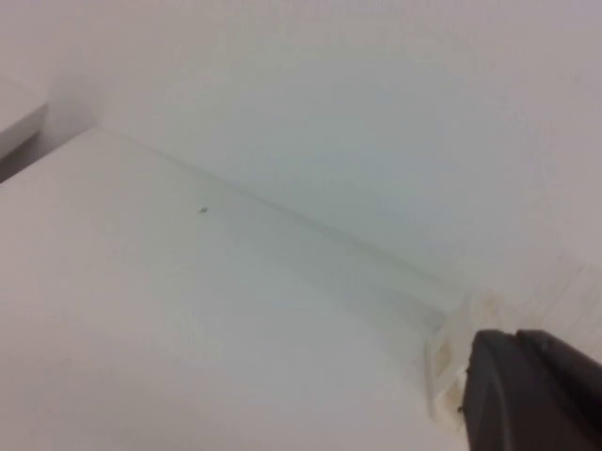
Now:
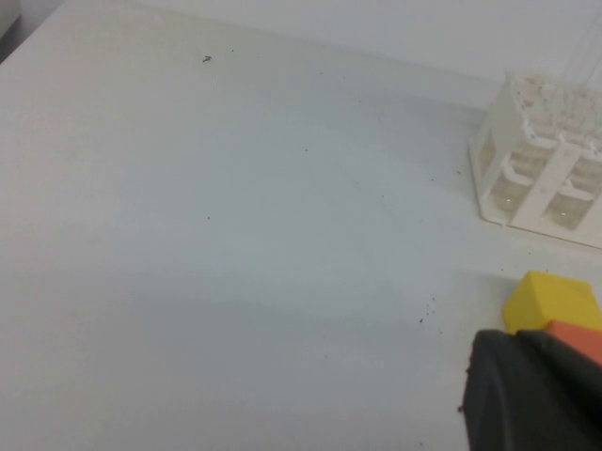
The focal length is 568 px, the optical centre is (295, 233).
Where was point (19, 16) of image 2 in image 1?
[37, 132]
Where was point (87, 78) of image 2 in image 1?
[91, 209]
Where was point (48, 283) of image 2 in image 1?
out of view
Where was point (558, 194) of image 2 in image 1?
hidden
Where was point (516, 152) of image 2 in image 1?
[471, 364]
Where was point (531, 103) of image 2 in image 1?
[487, 324]
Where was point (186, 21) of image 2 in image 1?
[191, 173]
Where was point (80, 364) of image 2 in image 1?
out of view
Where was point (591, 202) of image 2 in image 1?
hidden
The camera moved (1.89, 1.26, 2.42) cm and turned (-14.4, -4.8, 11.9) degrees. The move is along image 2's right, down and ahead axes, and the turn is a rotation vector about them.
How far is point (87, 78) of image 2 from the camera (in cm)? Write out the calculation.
In image 1: (91, 209)
Lens distortion: small
With the camera's turn undone = (91, 209) rotated by (14.4, 4.8, -11.9) degrees = (122, 104)
Disparity in x = 122 - 87 = 35 px
Pixels from centre = 122 - 295 = -173 px
Depth = (focal length * move right - pixels from centre * move ahead) / disparity = (568 * 1.89 - (-173) * 2.42) / 35 = (1073.52 - (-418.66)) / 35 = 1492.18 / 35 = 42.6 cm
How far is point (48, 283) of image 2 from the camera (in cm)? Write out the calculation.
In image 1: out of view, so can't triangulate
Estimated depth: about 27.0 cm
